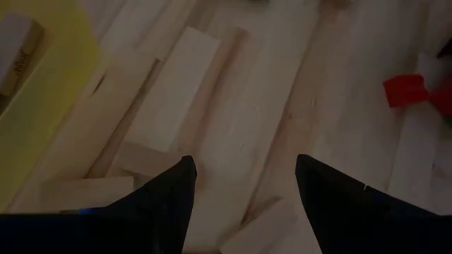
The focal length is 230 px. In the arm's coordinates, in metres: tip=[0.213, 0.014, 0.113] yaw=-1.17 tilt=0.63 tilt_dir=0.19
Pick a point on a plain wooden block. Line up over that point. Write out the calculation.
Plain wooden block: pixel (173, 95)
Spot straight below the gripper: (219, 180)
Gap right in the image: about -0.049 m
Gap up in the image: about 0.085 m
Image right, in the arm's axes = (cos(yaw), sin(yaw)) = (cos(-1.17), sin(-1.17)) = (0.390, -0.921)
Image up, in the arm's axes = (-sin(yaw), cos(yaw)) = (0.921, 0.390)
Move = gap right * image right + gap up * image up = -0.049 * (0.390, -0.921) + 0.085 * (0.921, 0.390) = (0.059, 0.078) m
Goal = tip + move = (0.213, 0.014) + (0.059, 0.078) = (0.272, 0.092) m
Length of the move = sqrt(0.059^2 + 0.078^2) = 0.098 m
Already lined up (within 0.02 m)? 0.098 >= 0.02, so no
